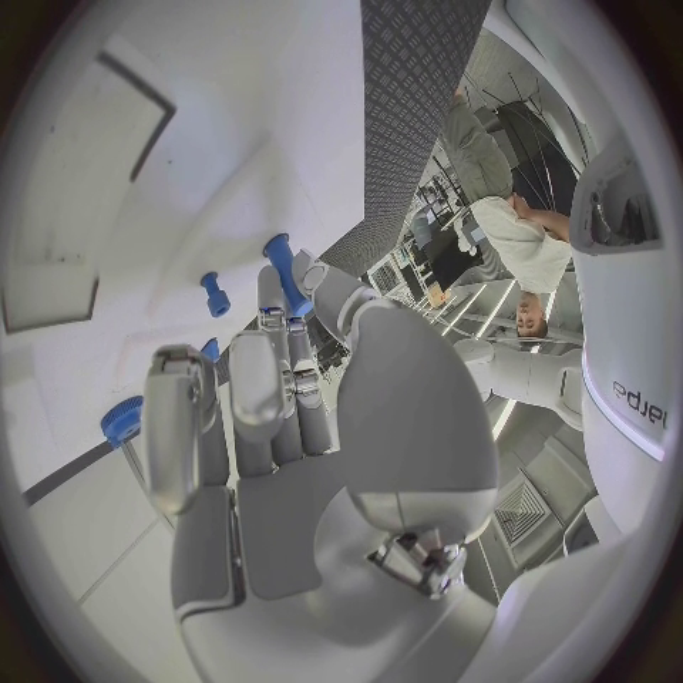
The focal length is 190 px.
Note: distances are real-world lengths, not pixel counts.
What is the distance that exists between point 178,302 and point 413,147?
210 mm

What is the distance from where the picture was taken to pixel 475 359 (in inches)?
13.85

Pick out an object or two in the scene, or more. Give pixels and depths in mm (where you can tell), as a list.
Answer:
- small blue peg (283, 269): 117 mm
- recessed rectangular pocket (78, 212)
- gear (121, 421)

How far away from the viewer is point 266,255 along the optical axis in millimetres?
131

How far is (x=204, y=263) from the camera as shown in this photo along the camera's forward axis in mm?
87

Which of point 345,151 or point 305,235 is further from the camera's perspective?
point 305,235

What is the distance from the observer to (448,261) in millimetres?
3004

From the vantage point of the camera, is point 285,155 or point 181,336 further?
point 181,336

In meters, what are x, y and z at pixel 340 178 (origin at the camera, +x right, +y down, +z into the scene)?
(0.004, -0.090, 0.114)

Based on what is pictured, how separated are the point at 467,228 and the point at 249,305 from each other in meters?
2.741

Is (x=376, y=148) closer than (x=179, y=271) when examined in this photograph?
No

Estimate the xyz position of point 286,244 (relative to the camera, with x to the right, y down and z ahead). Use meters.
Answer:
(-0.032, -0.052, 0.120)

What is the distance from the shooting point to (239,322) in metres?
0.202

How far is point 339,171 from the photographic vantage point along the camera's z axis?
0.106 metres

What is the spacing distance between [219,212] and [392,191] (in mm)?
194

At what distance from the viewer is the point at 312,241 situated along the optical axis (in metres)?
0.167

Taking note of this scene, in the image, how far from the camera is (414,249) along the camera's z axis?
3139 mm

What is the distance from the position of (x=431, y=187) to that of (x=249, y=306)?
2.713m
